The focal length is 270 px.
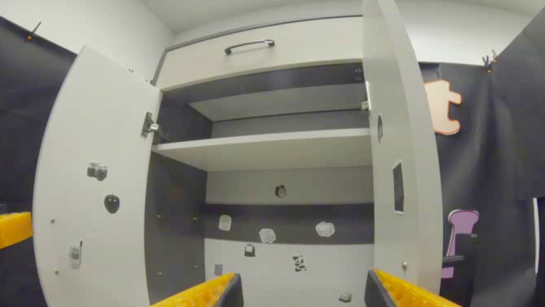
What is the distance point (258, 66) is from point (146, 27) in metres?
1.98

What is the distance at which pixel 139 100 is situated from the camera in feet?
1.60

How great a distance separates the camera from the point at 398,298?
9.8 centimetres

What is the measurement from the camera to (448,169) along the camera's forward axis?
2.400 feet

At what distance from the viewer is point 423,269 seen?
0.11 meters

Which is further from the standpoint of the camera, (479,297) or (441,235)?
(479,297)

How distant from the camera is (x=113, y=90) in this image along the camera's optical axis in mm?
421

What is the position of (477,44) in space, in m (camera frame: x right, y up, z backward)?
(1.358, 0.898, -1.201)

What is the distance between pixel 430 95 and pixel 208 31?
1.95 metres

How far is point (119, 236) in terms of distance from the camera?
1.292ft

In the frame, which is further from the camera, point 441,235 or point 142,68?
point 142,68

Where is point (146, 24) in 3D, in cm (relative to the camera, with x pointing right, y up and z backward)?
(-111.9, 127.5, -178.2)

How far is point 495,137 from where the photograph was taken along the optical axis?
700 mm

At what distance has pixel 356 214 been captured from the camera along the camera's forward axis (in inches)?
20.59

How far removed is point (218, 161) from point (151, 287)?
1.155 feet

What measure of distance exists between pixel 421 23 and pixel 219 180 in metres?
1.77

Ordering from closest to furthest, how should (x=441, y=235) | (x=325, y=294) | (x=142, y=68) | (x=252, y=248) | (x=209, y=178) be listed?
(x=441, y=235)
(x=325, y=294)
(x=252, y=248)
(x=209, y=178)
(x=142, y=68)

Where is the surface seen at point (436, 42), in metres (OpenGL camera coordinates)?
(1.034, 0.855, -1.286)

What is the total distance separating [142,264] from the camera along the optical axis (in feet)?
1.39

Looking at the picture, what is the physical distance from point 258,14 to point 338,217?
2127 mm

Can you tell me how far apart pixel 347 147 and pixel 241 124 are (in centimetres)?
34.7

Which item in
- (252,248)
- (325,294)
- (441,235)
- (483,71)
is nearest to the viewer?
(441,235)
